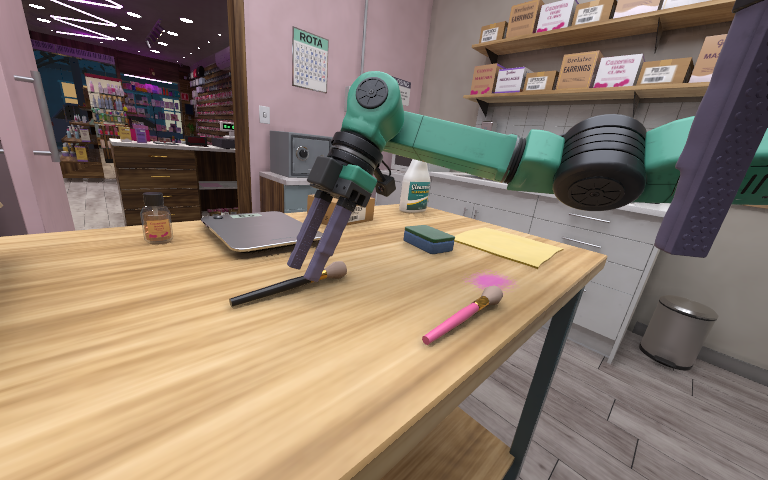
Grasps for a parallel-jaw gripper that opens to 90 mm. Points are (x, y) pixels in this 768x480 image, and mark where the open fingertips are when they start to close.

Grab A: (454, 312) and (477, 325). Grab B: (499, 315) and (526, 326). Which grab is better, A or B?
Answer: A

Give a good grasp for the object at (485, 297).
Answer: [[454, 309], [482, 325]]

